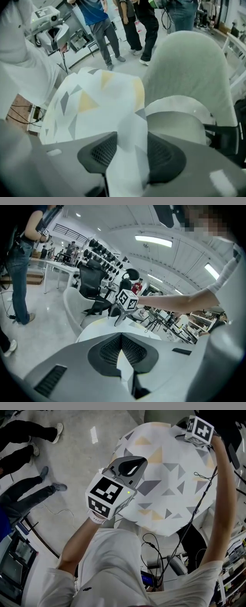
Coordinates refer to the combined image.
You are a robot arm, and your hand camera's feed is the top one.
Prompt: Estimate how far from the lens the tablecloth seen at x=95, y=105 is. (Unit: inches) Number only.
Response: 6.5

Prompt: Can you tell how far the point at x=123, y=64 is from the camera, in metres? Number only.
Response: 1.474

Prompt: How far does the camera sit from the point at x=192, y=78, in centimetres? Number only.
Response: 17.7

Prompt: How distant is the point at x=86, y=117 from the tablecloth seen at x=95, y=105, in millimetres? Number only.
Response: 34

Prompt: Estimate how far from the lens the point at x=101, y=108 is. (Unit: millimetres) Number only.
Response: 155

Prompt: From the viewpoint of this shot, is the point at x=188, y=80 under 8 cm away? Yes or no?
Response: no

